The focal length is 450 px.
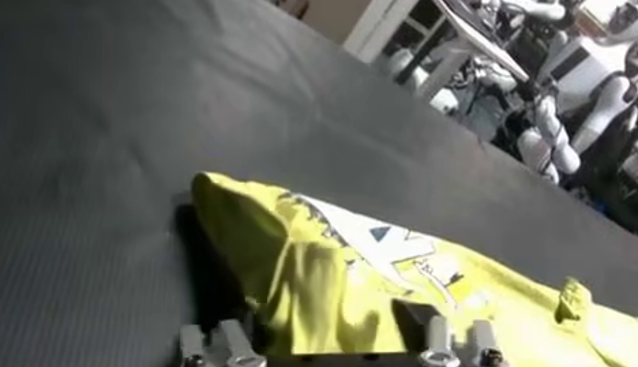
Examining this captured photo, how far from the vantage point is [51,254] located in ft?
0.60

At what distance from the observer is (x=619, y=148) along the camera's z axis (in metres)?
3.01

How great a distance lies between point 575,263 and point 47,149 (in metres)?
0.61

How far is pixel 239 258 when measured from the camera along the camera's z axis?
242 mm

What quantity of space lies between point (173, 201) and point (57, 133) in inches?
2.62

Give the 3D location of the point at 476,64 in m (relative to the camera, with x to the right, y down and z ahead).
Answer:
(0.789, -0.592, 2.285)

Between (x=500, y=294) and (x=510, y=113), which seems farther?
(x=510, y=113)

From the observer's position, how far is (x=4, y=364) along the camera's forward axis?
14.7cm

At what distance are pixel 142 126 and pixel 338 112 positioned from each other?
0.22 metres

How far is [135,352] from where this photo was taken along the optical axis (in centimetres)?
17.5

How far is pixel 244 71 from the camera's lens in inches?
15.32

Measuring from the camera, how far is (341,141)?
1.354 feet

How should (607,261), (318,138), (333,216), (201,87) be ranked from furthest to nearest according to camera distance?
1. (607,261)
2. (318,138)
3. (201,87)
4. (333,216)

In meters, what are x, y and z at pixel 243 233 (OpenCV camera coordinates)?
(-0.042, 0.028, 0.245)

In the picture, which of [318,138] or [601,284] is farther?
[601,284]

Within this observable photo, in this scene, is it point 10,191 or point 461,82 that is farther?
point 461,82

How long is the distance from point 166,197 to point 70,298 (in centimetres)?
7.9

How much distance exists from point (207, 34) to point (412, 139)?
0.25 meters

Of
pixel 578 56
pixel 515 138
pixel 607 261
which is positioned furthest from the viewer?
pixel 515 138

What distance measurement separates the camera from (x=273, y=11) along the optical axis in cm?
51.8

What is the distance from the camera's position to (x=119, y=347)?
6.81 inches

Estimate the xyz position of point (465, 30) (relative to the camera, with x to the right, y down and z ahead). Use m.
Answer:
(0.443, -0.460, 1.383)

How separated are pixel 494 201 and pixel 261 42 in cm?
33.1
